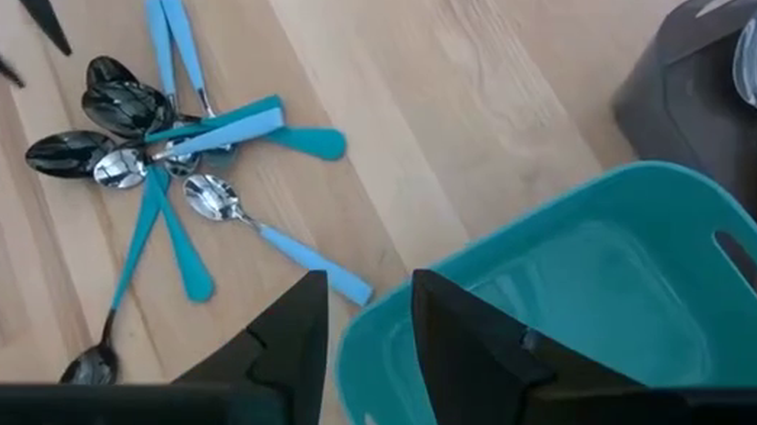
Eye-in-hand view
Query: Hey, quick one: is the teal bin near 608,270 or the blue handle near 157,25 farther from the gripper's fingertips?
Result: the blue handle
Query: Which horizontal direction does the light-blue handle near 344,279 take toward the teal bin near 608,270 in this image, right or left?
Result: right
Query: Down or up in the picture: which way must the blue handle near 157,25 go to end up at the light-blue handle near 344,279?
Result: down
